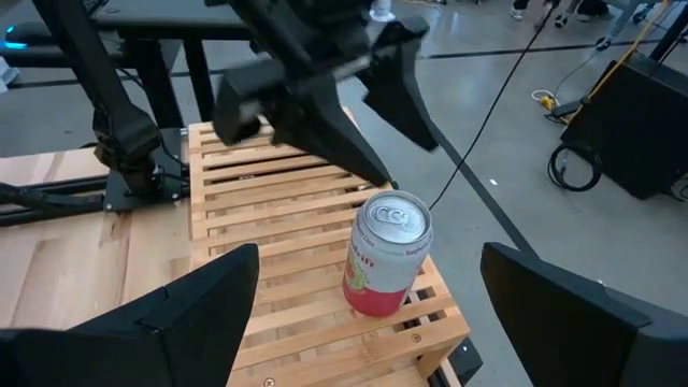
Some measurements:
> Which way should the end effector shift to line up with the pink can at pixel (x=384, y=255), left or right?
right
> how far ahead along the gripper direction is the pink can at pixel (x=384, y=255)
13.7 centimeters
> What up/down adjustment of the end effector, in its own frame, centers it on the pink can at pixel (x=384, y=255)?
down by 8.1 centimeters
